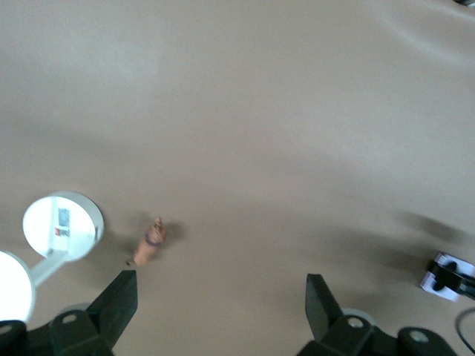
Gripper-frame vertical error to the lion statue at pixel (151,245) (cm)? You'd move 7.1 centimetres down.
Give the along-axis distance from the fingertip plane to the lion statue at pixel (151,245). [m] Something like 0.301 metres.
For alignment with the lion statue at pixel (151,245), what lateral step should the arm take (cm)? Should be 13.6 centimetres left.
